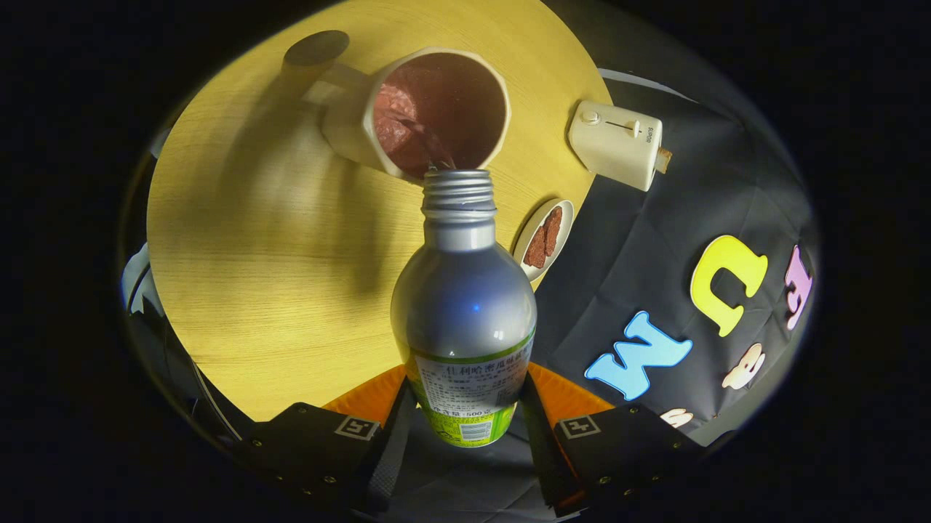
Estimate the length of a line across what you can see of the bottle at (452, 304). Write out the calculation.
True size ≈ 5.7 cm
Opposite edges: (394, 293), (535, 320)
Apparent size = √((535 − 394)² + (320 − 293)²) = 144 px
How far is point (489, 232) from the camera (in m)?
0.086
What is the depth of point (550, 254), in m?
0.542
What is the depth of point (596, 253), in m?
0.645
